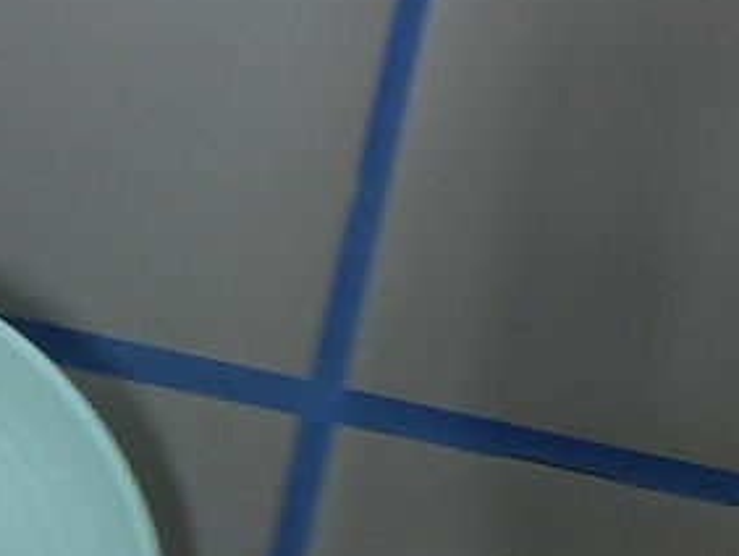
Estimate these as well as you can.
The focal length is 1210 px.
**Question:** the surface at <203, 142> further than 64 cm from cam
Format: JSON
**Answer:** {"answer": false}

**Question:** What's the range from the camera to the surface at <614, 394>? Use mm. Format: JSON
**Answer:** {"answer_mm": 342}

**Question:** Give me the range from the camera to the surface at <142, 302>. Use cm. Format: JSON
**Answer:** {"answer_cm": 32.3}

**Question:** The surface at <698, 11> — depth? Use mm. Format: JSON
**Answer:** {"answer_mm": 366}

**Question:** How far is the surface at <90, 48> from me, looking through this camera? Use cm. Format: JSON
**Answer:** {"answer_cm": 33.2}

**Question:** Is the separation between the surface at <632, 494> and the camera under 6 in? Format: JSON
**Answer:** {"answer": false}

